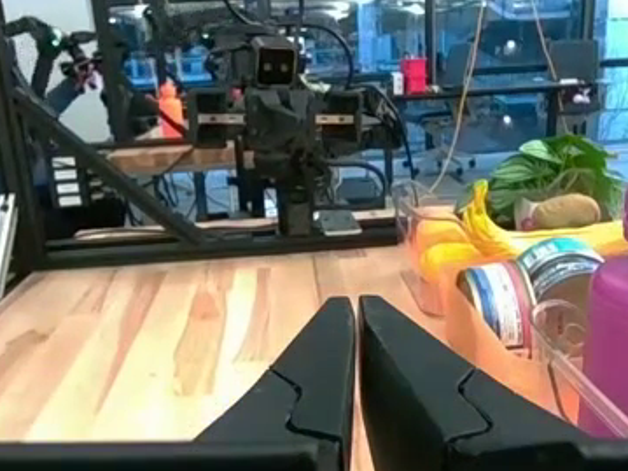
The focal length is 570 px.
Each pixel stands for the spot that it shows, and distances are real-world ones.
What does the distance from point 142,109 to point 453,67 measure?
3.252 metres

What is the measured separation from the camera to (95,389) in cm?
46.9

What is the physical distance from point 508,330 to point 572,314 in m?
0.060

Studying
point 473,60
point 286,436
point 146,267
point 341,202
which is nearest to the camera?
point 286,436

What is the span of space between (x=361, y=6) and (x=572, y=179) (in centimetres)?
434.8

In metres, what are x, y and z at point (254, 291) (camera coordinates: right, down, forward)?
(-0.068, 0.063, 0.650)

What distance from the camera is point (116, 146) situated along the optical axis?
1862mm

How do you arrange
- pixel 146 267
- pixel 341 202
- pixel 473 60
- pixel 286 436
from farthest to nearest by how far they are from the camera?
pixel 473 60 > pixel 341 202 > pixel 146 267 > pixel 286 436

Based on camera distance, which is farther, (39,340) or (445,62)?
(445,62)

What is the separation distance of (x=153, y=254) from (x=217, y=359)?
299 millimetres

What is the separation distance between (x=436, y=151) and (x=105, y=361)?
455.1 centimetres

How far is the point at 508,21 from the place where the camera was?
15.275ft

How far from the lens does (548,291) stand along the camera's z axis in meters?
0.440

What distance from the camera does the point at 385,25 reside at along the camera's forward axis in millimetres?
4659

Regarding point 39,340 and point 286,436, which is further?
point 39,340

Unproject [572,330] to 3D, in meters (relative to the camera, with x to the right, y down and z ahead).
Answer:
(0.201, 0.073, 0.444)

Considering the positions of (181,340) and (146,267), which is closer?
(181,340)

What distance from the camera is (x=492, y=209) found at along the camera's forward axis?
0.743 metres

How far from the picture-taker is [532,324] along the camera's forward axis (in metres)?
0.405

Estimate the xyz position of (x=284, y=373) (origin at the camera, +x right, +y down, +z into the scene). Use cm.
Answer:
(-0.4, 1.8, 7.4)

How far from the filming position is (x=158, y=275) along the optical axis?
28.26 inches

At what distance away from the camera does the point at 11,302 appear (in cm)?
66.0

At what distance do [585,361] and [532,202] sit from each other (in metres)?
0.423
